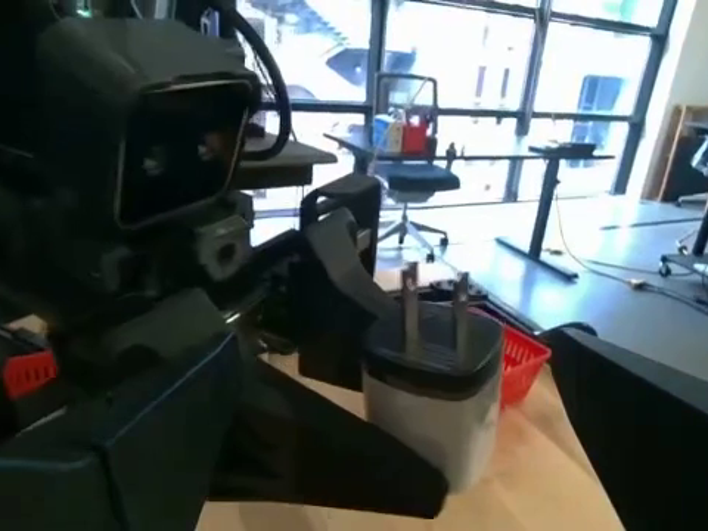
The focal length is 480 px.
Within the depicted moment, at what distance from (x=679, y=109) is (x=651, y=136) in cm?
30.2

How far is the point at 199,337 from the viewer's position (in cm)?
11.7

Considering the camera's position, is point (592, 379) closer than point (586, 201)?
Yes

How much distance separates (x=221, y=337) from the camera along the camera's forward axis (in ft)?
0.330

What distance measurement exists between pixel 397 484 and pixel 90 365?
2.86 inches

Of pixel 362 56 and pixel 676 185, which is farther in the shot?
pixel 676 185

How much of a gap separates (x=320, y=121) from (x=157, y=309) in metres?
3.576

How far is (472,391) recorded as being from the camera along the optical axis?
3.92 inches

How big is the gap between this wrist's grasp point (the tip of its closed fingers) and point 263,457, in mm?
44

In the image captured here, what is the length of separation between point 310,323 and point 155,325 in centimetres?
6.4

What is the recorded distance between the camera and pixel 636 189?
4.540 meters

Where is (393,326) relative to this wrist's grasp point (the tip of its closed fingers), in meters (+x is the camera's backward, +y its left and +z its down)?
(-0.009, 0.002, -0.003)

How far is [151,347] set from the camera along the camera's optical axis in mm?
106

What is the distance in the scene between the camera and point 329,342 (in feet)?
0.536

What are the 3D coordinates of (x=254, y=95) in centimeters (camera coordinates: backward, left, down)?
(-14.7, 3.0, -5.2)

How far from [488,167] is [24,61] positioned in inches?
159.18

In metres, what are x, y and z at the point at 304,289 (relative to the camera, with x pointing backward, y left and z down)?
(-0.164, 0.017, 0.008)

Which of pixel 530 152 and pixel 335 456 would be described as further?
pixel 530 152

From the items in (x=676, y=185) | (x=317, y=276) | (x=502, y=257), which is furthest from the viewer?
(x=676, y=185)

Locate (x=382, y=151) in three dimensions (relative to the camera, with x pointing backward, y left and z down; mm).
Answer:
(-2442, -148, -583)

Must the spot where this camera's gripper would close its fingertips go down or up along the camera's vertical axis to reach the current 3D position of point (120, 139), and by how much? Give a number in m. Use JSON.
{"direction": "up", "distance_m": 0.048}

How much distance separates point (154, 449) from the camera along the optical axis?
0.070 m

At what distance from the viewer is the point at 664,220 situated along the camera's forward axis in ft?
13.773

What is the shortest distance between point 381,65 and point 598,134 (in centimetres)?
229.2

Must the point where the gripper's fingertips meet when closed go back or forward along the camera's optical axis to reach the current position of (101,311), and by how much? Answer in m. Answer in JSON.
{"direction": "forward", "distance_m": 0.023}

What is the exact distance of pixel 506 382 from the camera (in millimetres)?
451

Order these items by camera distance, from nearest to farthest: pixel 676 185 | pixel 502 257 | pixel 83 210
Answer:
pixel 83 210, pixel 502 257, pixel 676 185
